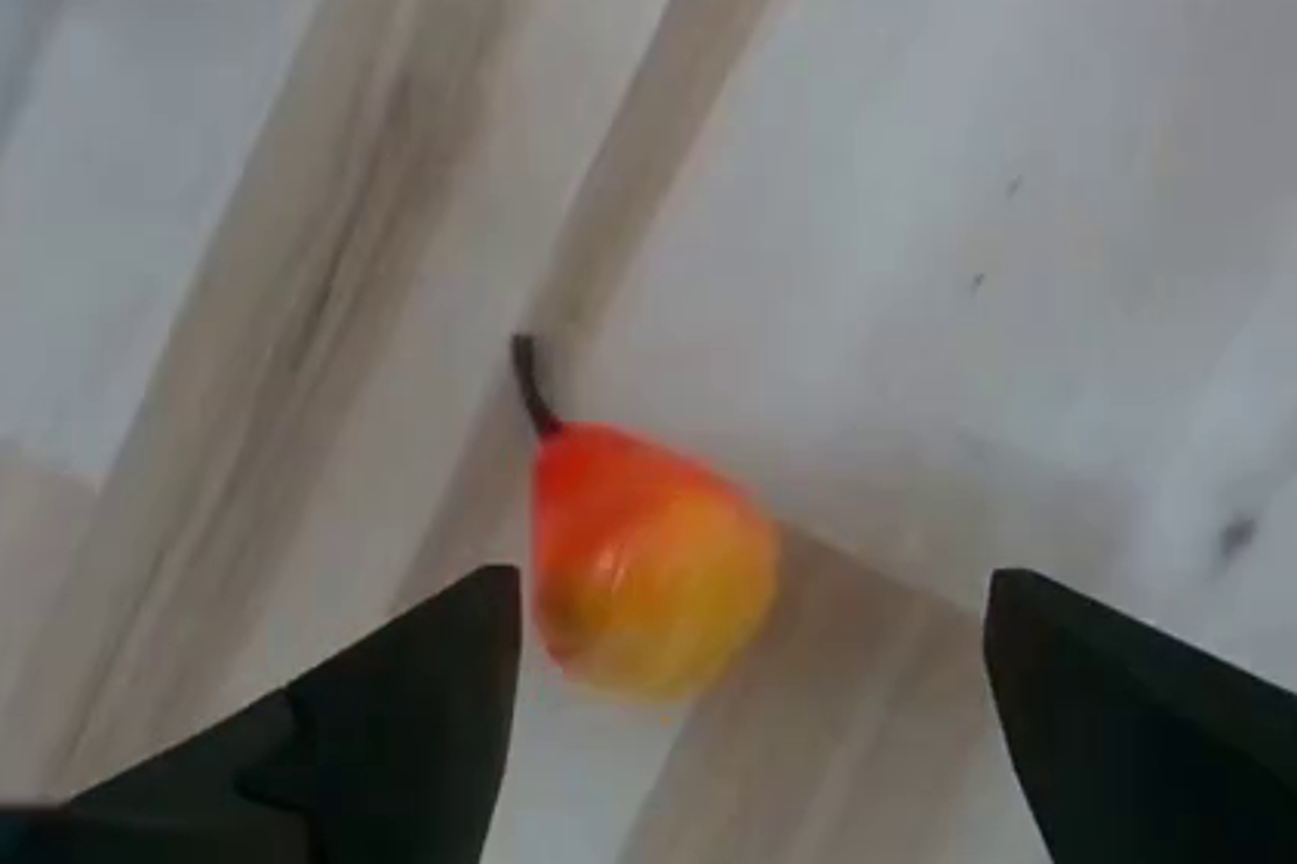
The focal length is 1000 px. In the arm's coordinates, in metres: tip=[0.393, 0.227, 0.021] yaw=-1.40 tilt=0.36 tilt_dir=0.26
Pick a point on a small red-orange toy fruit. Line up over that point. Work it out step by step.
Small red-orange toy fruit: pixel (650, 536)
Spot straight below the gripper: (750, 590)
Error right in the picture: about -0.013 m
Error up in the picture: about 0.006 m
Picture right, in the arm's axes = (cos(yaw), sin(yaw)) = (cos(-1.40), sin(-1.40)) = (0.170, -0.985)
Picture up, in the arm's axes = (-sin(yaw), cos(yaw)) = (0.985, 0.170)
Move = error right * picture right + error up * picture up = -0.013 * (0.170, -0.985) + 0.006 * (0.985, 0.170) = (0.004, 0.014) m
Goal = tip + move = (0.393, 0.227) + (0.004, 0.014) = (0.397, 0.241) m
Distance to move = sqrt(0.004^2 + 0.014^2) = 0.015 m
Lined up already (within 0.02 m)? 0.015 < 0.02, so yes
